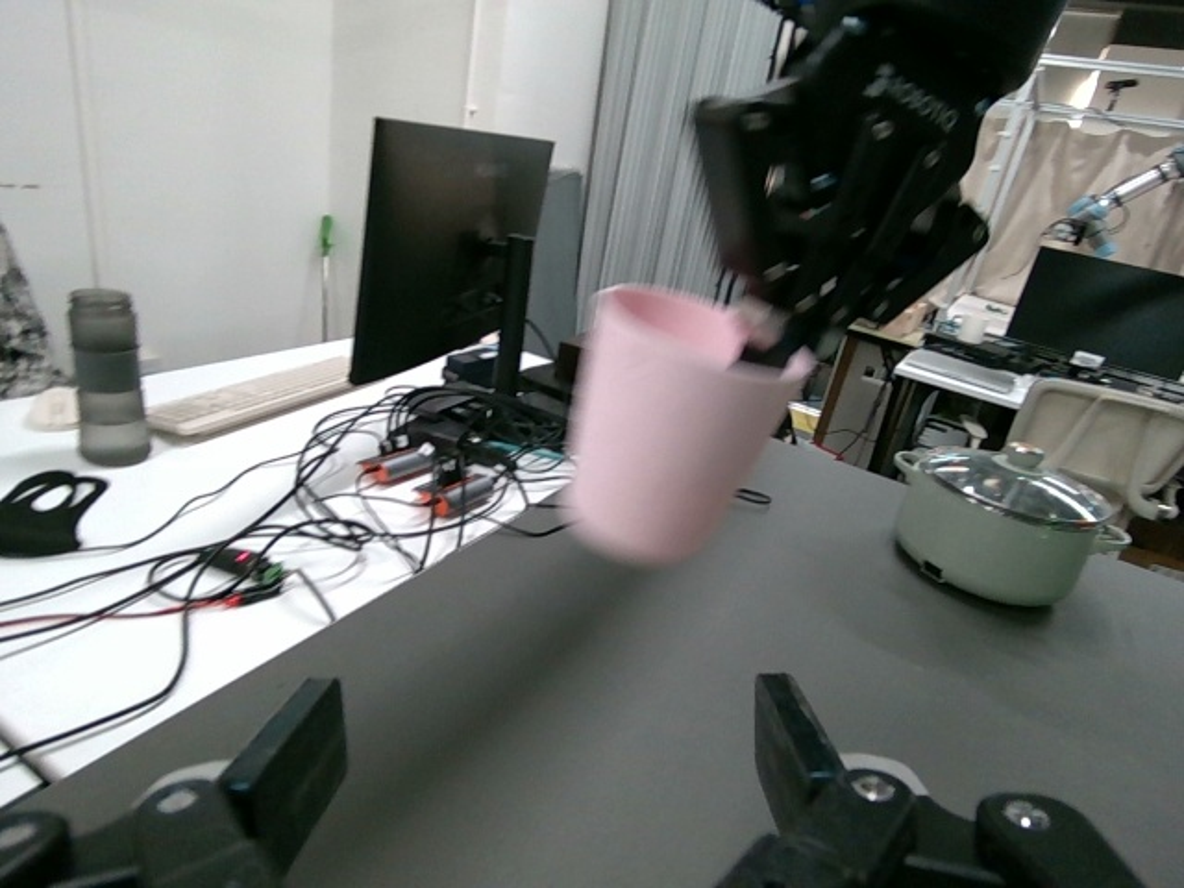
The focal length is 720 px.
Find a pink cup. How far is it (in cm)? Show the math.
Position in the image: (676, 420)
Endpoints: (580, 383), (746, 477)
Apparent size = √((746 - 580)² + (477 - 383)²) = 191 px
Actual size ≈ 7.7 cm
Depth = focal length · actual size / apparent size = 720 · 7.7 / 191 = 29.0 cm
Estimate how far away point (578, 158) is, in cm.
258.9
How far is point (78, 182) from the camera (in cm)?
189.7
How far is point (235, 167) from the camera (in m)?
2.245
